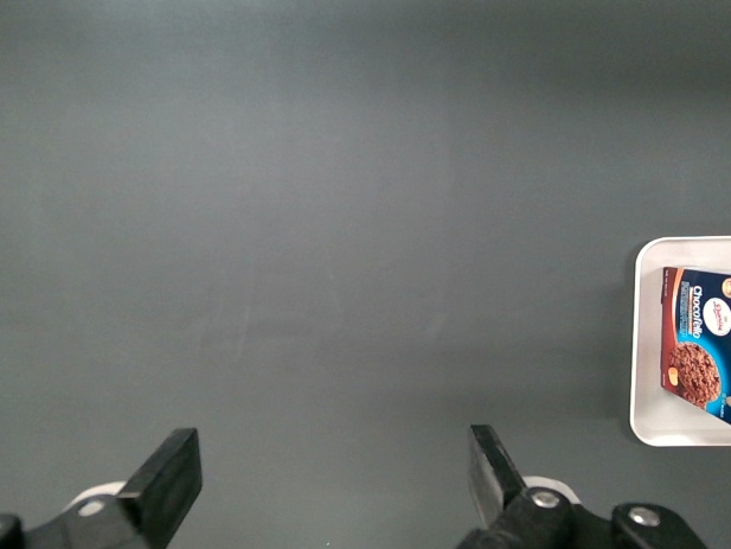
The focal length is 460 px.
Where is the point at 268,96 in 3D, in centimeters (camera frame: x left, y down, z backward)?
(11.8, -21.6, -55.9)

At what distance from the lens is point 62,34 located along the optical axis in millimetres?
558

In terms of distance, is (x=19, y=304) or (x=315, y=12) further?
(x=19, y=304)

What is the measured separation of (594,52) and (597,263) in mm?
252

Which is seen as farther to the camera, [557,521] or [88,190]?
[88,190]

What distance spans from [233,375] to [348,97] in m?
0.38

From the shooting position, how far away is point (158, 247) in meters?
0.58

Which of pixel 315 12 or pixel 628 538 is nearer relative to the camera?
pixel 628 538

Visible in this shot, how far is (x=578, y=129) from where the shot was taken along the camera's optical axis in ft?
1.82

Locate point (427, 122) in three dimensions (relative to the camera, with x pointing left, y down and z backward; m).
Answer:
(-0.075, -0.184, -0.558)

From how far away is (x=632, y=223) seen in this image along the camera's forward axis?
567 mm

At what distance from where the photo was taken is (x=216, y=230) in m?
0.58

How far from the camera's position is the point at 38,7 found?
0.56 meters

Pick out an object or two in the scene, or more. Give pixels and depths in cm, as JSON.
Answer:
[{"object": "cookie box", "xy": [699, 362], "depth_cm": 51.1}, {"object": "tray", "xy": [646, 344], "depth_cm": 57.6}]

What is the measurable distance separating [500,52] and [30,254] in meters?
0.64

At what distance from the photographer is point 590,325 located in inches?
22.81

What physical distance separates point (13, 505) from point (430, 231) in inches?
26.17

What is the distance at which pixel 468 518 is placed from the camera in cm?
60.0
